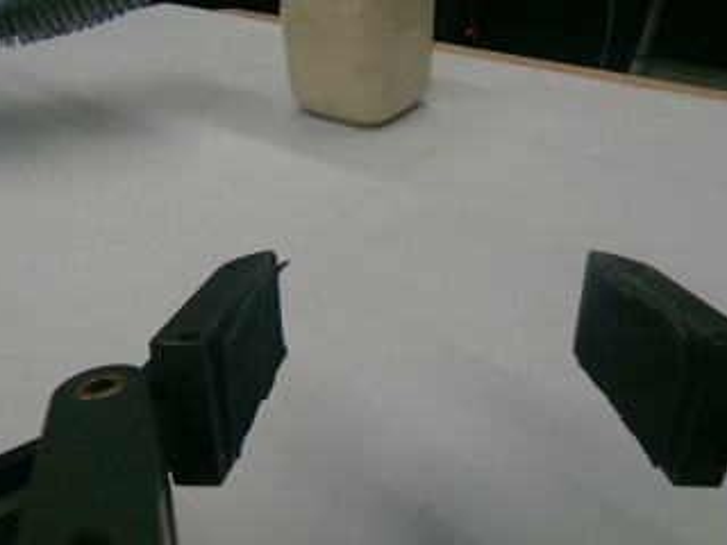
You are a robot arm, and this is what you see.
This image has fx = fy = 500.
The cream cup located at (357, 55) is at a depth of 11in.
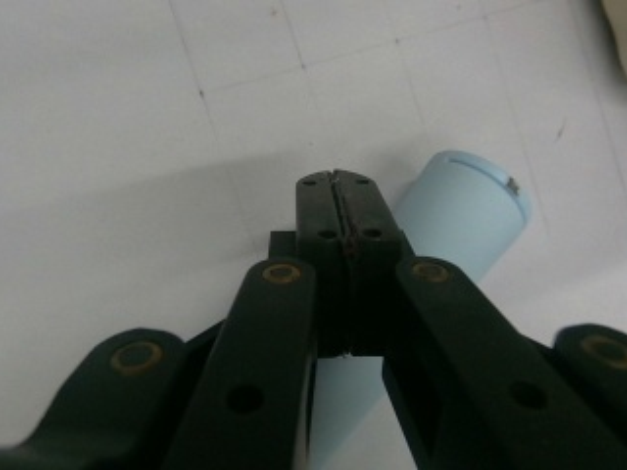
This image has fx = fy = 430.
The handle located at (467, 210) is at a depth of 4in.
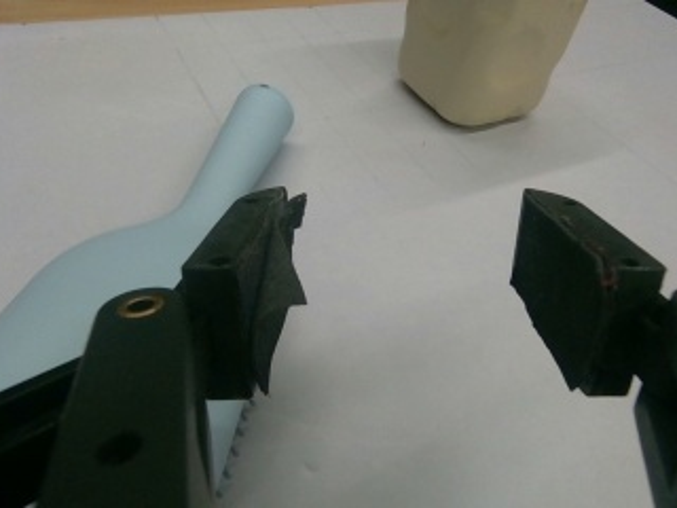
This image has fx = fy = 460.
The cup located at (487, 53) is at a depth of 9in.
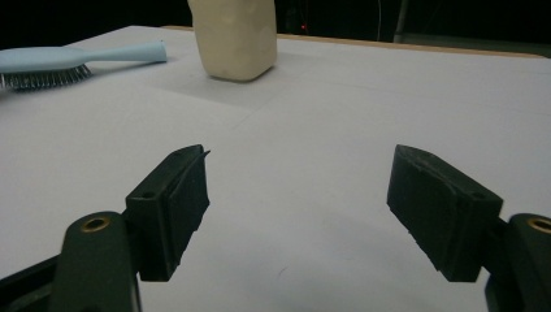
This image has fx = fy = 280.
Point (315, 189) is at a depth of 8in.
